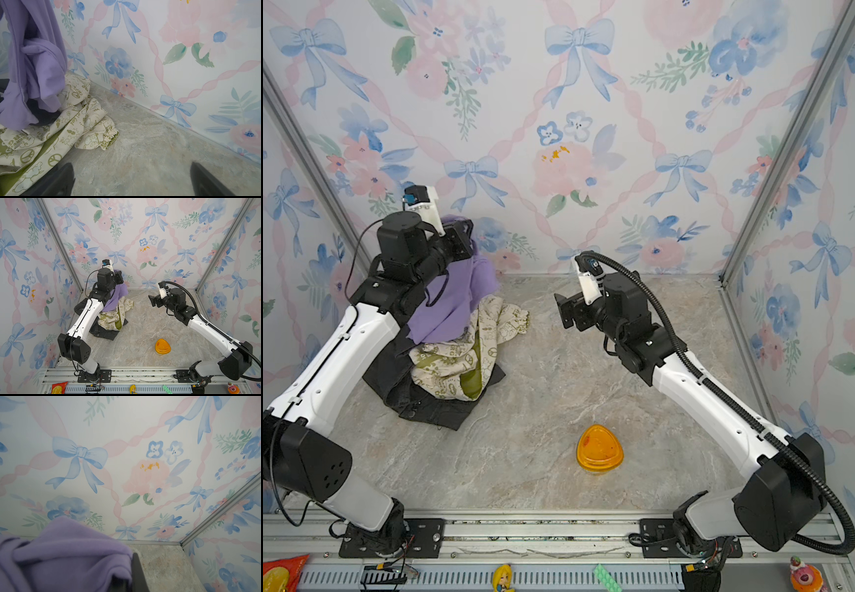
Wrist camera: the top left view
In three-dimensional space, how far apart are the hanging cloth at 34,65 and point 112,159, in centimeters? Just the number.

32.3

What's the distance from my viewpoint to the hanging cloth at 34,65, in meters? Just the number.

0.239

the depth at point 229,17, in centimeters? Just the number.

29.9

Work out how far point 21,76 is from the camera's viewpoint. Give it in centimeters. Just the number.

23.3

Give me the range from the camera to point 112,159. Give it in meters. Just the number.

0.406

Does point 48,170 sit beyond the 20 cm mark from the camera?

yes

